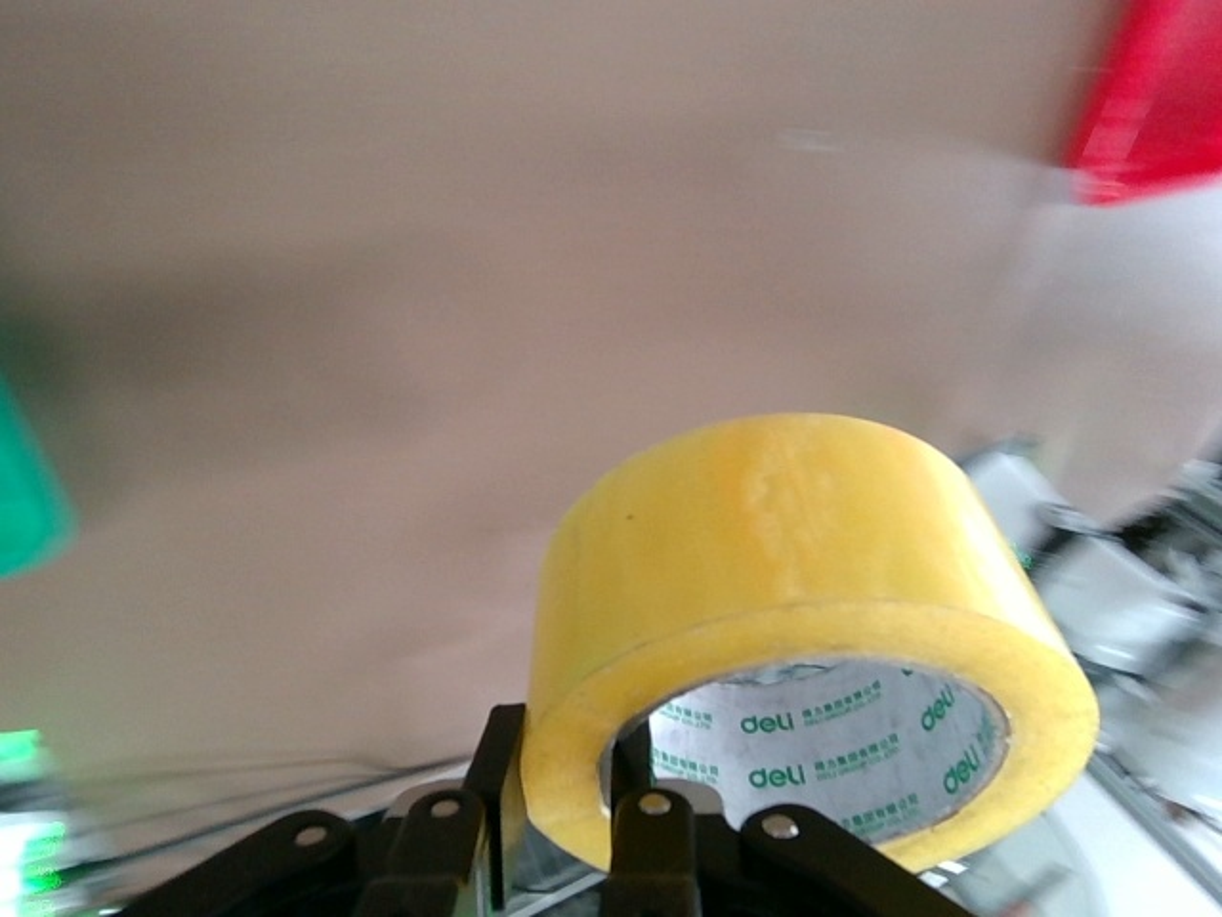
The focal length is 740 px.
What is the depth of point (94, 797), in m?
0.57
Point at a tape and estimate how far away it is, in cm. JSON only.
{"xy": [795, 591], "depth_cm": 10.9}
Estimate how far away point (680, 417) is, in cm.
62.1
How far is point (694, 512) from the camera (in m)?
0.12
